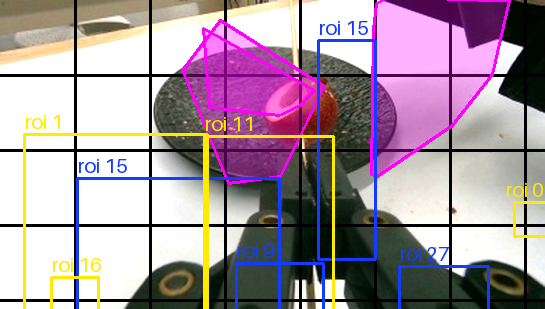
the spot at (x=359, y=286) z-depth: 7.2 cm
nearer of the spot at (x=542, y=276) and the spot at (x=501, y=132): The spot at (x=542, y=276)
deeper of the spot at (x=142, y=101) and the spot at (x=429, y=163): The spot at (x=142, y=101)
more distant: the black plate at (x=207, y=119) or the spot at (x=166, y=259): The black plate at (x=207, y=119)
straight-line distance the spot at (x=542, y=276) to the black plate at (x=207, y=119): 25.0 cm
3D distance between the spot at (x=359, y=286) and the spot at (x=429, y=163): 20.7 cm
